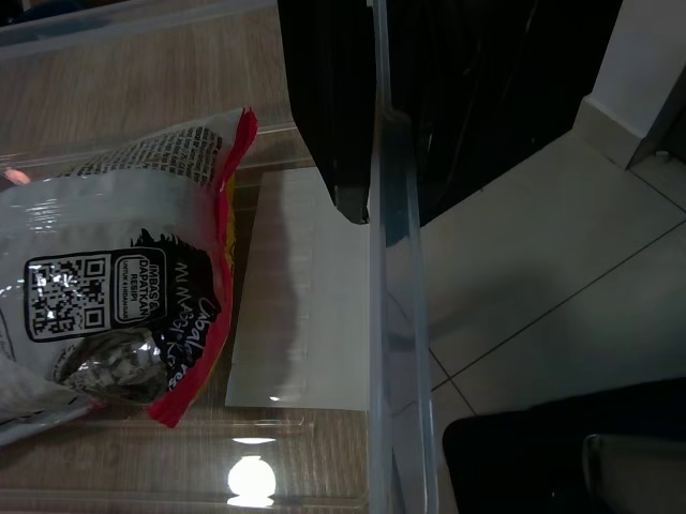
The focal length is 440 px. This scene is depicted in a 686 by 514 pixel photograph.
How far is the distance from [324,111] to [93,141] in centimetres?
25.4

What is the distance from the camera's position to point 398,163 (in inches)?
3.11

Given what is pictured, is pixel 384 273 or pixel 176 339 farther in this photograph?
pixel 176 339

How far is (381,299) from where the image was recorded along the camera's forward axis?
7.1cm

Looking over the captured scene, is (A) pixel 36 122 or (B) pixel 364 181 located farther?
(A) pixel 36 122

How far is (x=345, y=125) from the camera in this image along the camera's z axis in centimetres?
7.0

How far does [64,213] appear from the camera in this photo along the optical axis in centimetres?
14.1

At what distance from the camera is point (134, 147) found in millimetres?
165

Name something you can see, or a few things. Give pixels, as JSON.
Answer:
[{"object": "packet", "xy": [118, 311]}]

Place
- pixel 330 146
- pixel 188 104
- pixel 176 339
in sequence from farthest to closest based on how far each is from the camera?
pixel 188 104 > pixel 176 339 > pixel 330 146

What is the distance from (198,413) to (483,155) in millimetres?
146

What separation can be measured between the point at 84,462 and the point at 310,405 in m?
0.082

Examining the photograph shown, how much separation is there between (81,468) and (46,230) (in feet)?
0.278

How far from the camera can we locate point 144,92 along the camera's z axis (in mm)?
271

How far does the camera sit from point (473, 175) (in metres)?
0.080

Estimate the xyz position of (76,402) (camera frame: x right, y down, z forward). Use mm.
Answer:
(-86, 48, 139)

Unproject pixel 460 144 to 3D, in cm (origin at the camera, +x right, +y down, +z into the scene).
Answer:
(1.8, -1.7, 6.8)

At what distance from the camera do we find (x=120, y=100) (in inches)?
10.71
